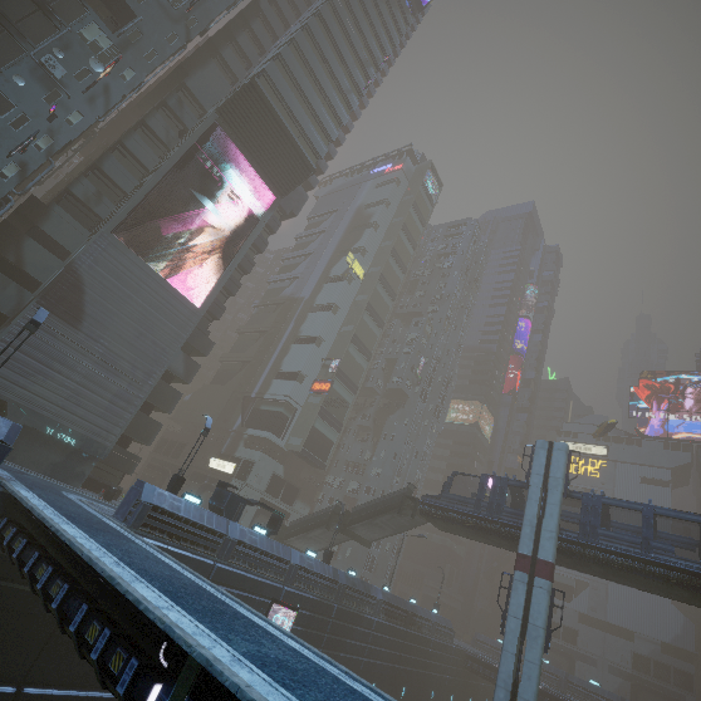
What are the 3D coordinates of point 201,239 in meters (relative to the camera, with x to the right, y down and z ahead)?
(-20.23, -15.12, 54.56)

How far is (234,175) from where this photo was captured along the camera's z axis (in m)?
54.7

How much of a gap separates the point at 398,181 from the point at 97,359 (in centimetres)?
6172

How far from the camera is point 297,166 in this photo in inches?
1532

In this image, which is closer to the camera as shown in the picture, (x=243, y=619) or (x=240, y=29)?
(x=243, y=619)

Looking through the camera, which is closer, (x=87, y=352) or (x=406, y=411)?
(x=87, y=352)

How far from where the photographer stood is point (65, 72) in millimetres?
27043

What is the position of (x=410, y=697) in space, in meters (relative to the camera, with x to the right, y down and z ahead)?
(5.55, 32.31, 37.43)

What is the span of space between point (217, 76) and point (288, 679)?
4596 centimetres

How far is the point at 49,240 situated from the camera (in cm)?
2818

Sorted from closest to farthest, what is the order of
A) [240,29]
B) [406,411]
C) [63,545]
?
1. [63,545]
2. [240,29]
3. [406,411]

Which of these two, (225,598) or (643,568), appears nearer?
(225,598)

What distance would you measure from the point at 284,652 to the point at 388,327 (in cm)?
6953

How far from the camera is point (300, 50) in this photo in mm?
38478

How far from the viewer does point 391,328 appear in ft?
250

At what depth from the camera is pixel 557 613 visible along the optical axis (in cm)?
7583

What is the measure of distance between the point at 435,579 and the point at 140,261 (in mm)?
72879

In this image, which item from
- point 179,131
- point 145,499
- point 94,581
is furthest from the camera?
point 179,131

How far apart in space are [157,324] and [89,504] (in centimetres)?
1392

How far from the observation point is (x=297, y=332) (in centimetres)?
5985

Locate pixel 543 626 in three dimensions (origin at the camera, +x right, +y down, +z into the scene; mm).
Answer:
(11143, 15932, 23274)

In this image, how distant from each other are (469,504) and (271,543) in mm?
14989

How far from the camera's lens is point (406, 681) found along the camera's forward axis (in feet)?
121
